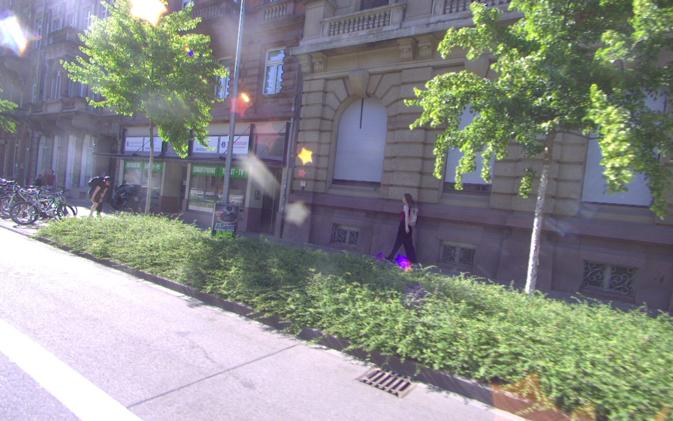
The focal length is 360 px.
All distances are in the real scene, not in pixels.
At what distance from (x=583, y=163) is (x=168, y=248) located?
9.38 meters

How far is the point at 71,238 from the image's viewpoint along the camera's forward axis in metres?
8.17

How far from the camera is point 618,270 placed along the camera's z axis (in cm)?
816

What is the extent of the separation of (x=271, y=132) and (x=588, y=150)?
10.1m

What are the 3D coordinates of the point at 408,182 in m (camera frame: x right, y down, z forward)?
(2.09, -0.78, 10.64)

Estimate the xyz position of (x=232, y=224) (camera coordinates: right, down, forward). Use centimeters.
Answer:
(-271, 34, 947)

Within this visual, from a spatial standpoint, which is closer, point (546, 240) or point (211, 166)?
point (546, 240)

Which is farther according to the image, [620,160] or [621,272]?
[621,272]

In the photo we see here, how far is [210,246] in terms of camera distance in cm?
719

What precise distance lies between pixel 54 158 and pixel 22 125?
591cm

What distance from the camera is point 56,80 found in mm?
22498

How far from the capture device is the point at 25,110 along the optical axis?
89.2ft

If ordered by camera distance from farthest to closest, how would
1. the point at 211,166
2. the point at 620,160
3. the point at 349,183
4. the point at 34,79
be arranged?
the point at 34,79, the point at 211,166, the point at 349,183, the point at 620,160

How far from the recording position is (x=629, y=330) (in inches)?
151

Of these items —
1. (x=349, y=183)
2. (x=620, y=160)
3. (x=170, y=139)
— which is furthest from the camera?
(x=349, y=183)

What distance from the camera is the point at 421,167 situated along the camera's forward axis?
10527mm

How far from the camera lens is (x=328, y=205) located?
40.0 ft

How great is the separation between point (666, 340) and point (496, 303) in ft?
5.69

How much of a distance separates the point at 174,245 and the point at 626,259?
957 centimetres

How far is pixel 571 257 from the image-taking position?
8456 millimetres

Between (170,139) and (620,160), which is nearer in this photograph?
(620,160)

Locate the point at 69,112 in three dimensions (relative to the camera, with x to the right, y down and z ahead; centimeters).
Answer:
(-1488, -523, 2055)

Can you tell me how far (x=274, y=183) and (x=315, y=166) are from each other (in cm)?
278
